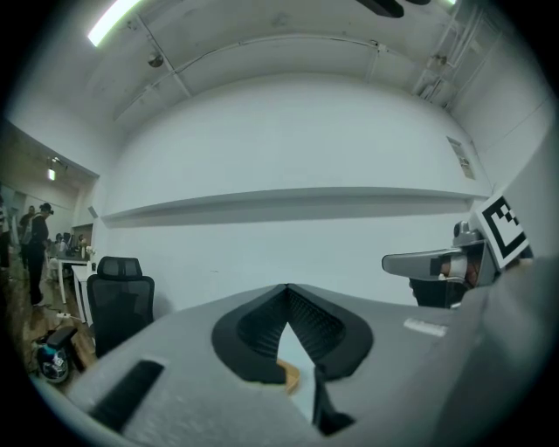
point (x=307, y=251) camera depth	32.4 inches
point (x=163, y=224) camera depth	38.2 inches
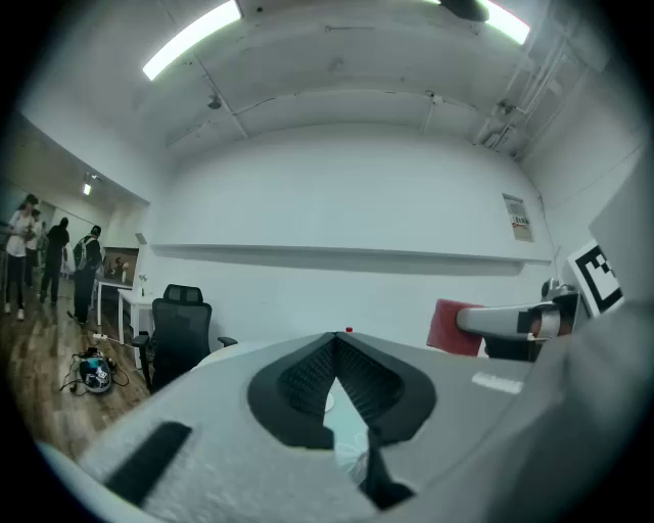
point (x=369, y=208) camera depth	47.3 inches
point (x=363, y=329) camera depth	46.1 inches
